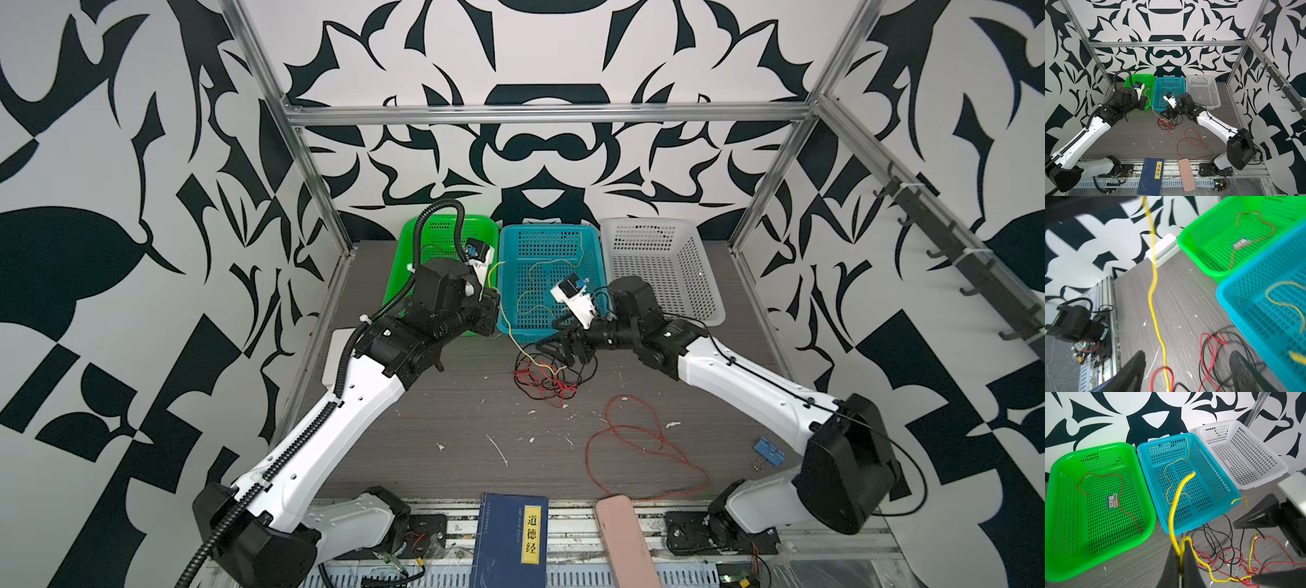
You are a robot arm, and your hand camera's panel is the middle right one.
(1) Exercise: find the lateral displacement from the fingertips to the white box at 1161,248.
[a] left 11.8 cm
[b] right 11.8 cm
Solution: a
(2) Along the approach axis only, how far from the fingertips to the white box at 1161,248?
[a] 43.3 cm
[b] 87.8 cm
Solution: a
